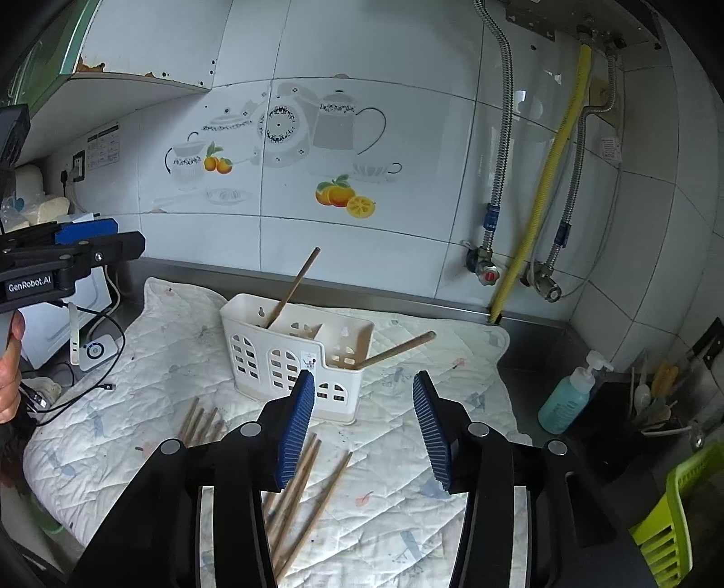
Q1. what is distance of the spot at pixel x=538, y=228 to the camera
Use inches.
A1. About 15.4 inches.

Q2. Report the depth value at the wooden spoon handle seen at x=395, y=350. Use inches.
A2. Approximately 10.8 inches.

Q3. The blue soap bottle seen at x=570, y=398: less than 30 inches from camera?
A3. Yes.

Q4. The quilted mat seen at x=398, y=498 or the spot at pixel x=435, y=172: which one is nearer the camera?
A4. That would be the quilted mat seen at x=398, y=498.

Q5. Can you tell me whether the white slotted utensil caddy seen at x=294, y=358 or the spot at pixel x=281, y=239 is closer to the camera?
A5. Going with the white slotted utensil caddy seen at x=294, y=358.

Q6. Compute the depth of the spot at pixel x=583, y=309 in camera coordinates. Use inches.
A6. The spot at pixel x=583, y=309 sits about 17.5 inches away.

